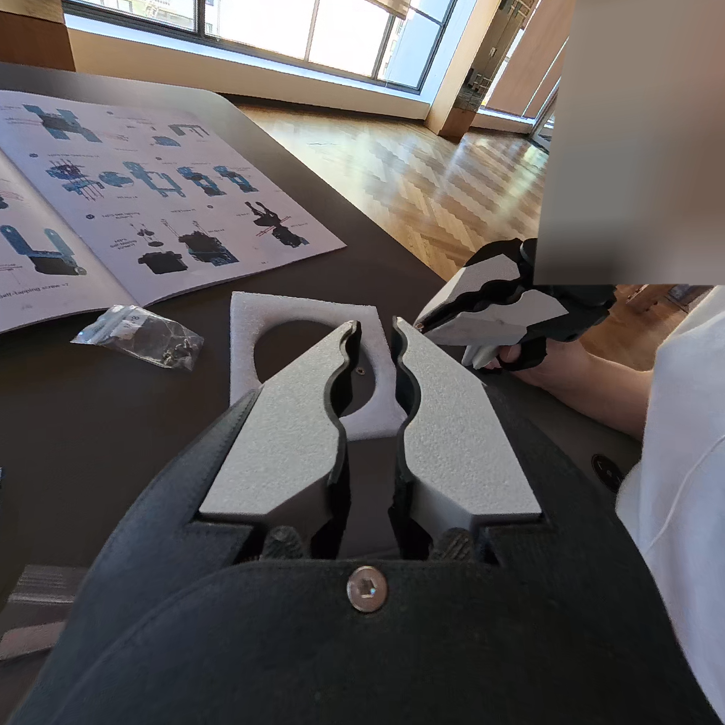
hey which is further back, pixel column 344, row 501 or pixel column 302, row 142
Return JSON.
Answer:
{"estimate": "pixel column 302, row 142"}
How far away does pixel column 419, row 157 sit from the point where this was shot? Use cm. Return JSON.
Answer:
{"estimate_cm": 415.4}
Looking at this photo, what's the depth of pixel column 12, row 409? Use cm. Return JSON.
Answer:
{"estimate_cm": 17.2}
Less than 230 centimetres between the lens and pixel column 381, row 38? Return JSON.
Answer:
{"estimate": false}
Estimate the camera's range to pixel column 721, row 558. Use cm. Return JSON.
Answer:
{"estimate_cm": 17.2}
